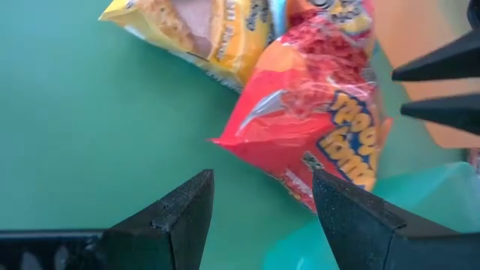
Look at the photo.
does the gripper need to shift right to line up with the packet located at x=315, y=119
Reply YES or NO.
YES
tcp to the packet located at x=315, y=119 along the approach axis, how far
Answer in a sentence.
Counting only the direction the gripper points, the packet located at x=315, y=119 is ahead of the jaw tips by 40 mm.
